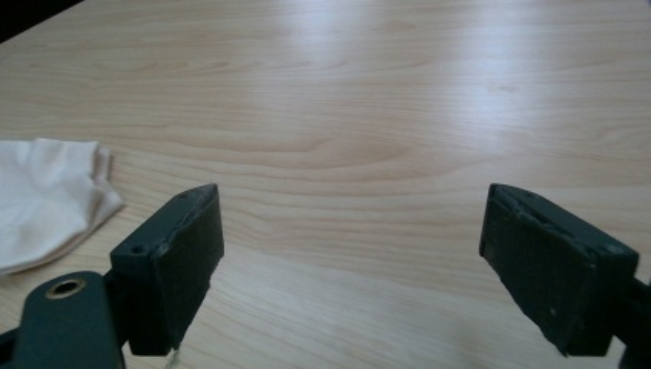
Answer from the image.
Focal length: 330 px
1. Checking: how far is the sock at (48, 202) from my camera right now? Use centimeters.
Roughly 21.4 cm.
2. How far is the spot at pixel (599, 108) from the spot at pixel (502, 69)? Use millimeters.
Roughly 64 mm.
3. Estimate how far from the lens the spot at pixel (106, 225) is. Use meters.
Roughly 0.199 m.
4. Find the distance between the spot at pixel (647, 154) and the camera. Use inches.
Roughly 6.3 in.
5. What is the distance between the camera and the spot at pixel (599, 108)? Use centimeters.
Roughly 18.7 cm.
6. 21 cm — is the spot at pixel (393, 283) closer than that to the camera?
Yep.
